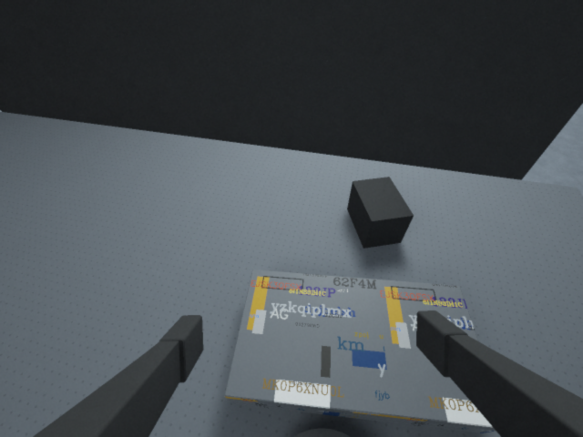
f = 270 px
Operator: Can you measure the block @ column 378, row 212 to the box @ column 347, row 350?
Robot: around 17.9 cm
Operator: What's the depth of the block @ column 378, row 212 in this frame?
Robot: around 36.2 cm
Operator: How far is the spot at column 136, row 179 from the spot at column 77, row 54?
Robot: around 46.8 cm
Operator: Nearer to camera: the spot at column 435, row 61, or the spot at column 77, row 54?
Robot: the spot at column 435, row 61
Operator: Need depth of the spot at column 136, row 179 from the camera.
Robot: around 50.9 cm
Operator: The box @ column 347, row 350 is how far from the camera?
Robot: around 26.3 cm
